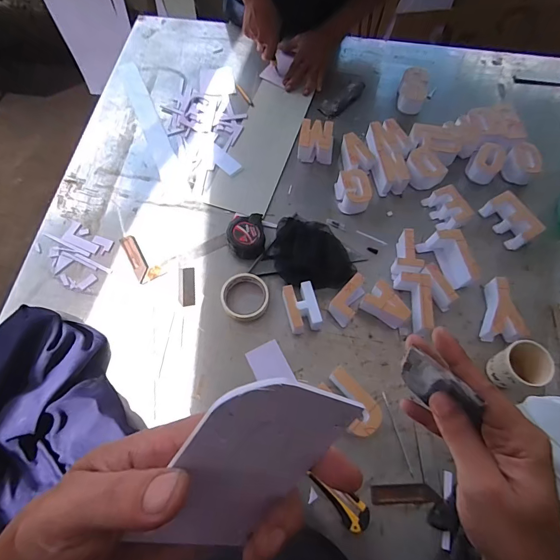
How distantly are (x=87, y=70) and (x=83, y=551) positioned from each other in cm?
236.1

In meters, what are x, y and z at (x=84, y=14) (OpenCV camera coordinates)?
(-0.919, -1.250, 1.777)

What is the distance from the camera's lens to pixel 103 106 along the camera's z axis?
946 millimetres

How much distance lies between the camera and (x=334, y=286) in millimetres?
756

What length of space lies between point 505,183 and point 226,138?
0.667 meters

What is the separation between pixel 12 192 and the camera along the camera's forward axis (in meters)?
1.782

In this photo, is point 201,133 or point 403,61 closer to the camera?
point 201,133

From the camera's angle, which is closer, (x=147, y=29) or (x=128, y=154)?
(x=128, y=154)

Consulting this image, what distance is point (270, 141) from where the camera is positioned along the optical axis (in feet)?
2.972

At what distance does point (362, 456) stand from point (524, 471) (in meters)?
0.437

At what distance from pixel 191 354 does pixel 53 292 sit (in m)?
0.306

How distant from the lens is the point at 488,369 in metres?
0.683

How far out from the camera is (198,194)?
0.841 meters

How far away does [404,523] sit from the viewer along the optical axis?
59.3 cm

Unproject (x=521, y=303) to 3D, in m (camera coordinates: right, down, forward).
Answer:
(0.513, 0.050, 0.802)

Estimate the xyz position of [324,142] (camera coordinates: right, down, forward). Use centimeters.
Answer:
(10.2, -31.6, 86.6)

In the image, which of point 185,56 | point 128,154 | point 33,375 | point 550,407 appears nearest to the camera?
point 550,407

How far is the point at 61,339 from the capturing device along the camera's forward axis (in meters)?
0.659

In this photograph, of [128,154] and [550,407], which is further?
[128,154]

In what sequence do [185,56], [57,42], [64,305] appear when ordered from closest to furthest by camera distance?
[64,305], [185,56], [57,42]

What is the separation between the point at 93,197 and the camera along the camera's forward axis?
83.5 cm

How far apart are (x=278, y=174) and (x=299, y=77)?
303 millimetres

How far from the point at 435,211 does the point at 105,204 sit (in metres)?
0.728
